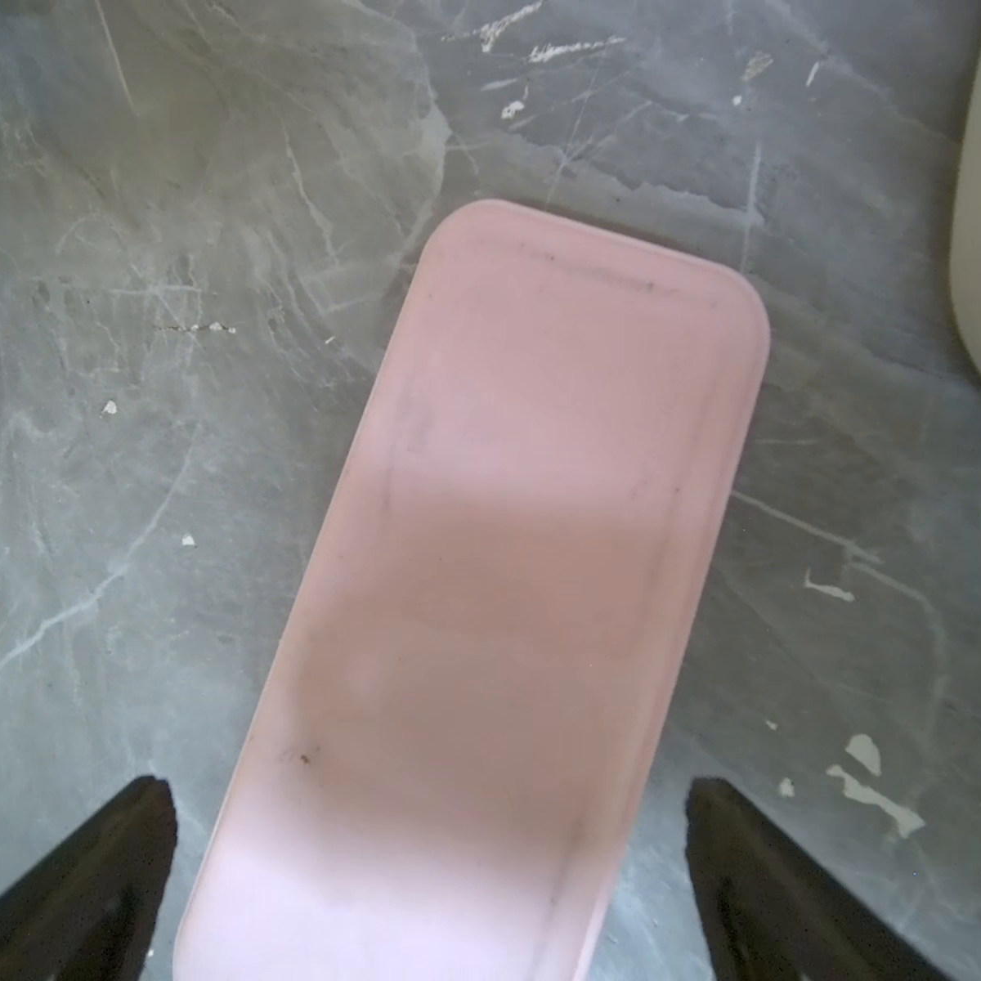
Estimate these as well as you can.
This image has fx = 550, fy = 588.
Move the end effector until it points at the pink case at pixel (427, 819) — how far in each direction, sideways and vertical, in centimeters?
0.3 centimetres right, then 6.0 centimetres down
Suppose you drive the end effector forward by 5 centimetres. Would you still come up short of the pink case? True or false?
false
